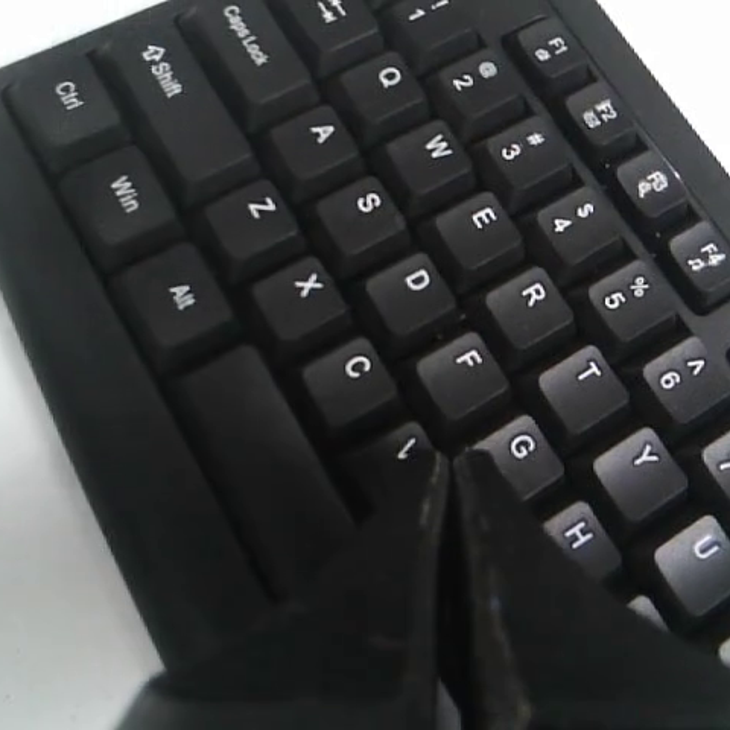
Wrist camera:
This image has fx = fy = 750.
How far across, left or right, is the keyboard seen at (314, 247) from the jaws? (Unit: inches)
Left: 1.0 in.

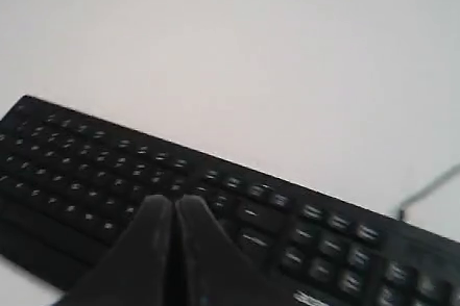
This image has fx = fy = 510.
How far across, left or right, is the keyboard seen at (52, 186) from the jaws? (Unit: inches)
Left: 3.7 in.

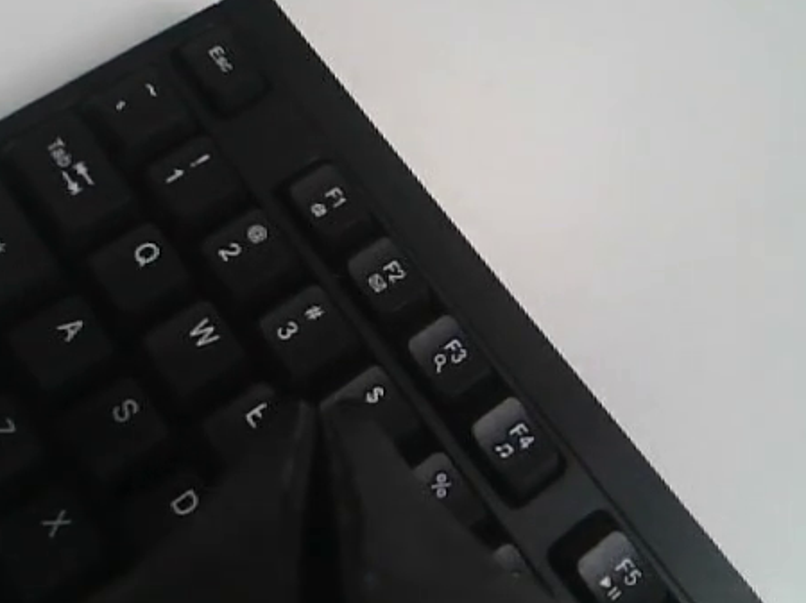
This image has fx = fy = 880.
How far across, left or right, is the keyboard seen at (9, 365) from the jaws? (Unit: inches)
Left: 2.1 in.

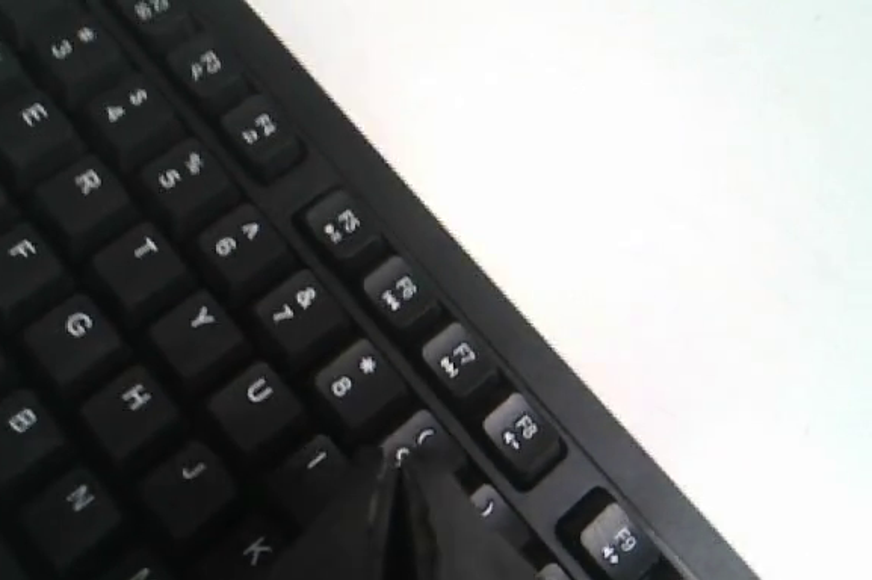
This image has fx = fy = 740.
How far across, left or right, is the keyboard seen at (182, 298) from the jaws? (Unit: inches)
Left: 1.7 in.

